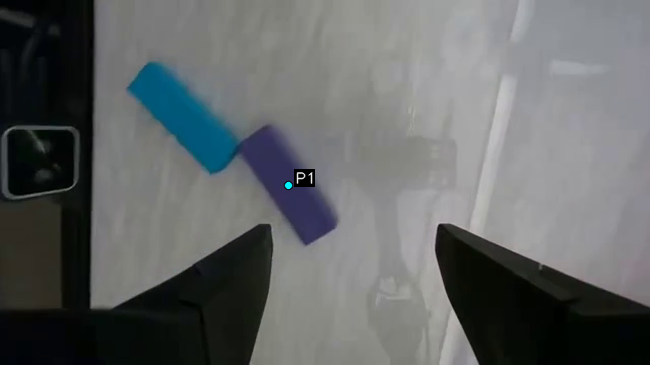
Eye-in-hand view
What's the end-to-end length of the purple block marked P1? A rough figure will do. 0.08m.
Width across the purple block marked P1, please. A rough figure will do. 0.03m.
